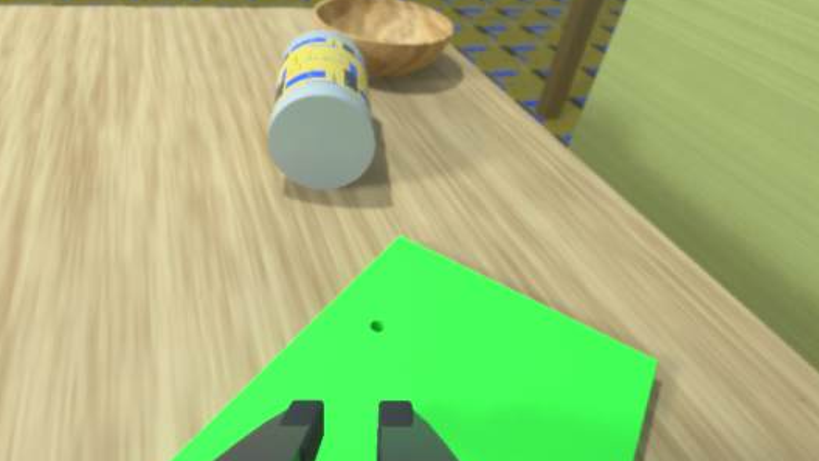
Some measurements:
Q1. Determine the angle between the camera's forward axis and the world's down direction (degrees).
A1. 51°.

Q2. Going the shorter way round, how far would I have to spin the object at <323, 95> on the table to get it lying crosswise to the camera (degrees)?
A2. 83°.

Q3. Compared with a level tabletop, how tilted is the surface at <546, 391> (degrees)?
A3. 0°.

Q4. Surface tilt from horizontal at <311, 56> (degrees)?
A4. 16°.

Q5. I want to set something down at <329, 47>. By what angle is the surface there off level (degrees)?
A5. 6°.

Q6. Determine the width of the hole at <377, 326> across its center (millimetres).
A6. 6 mm.

